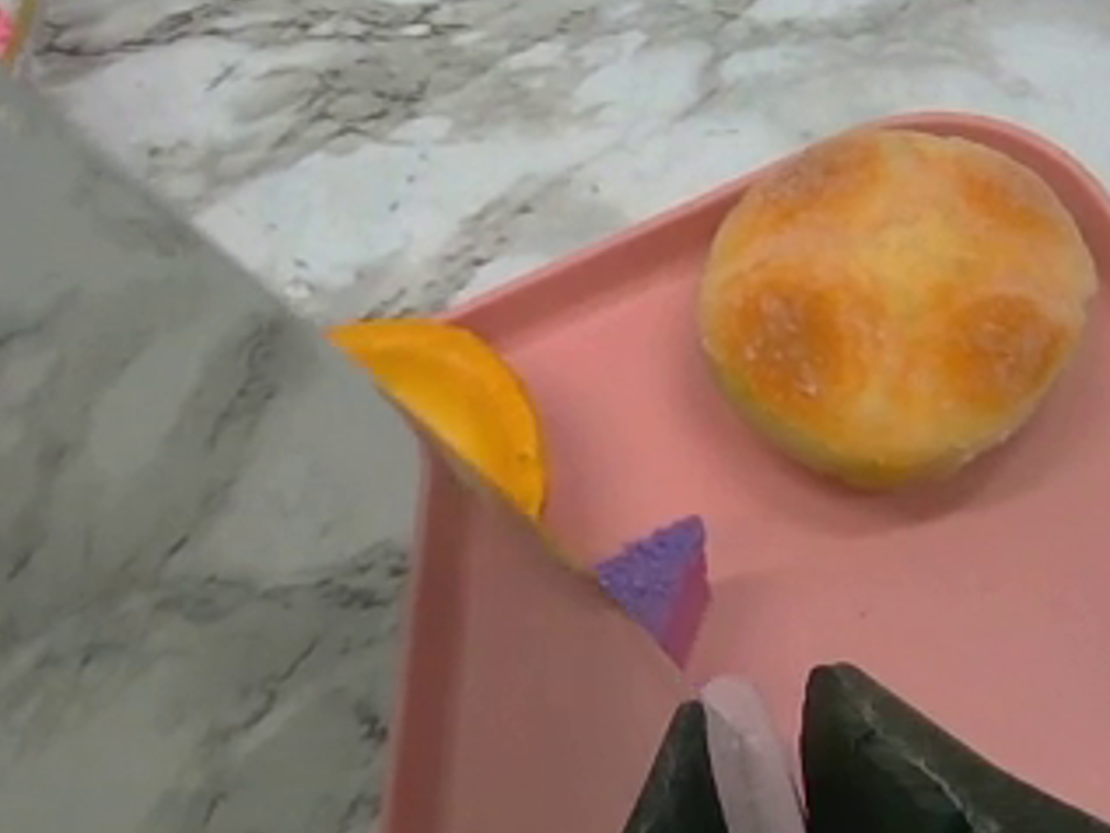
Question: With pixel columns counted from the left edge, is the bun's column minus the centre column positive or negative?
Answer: positive

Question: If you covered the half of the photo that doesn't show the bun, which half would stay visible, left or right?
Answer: right

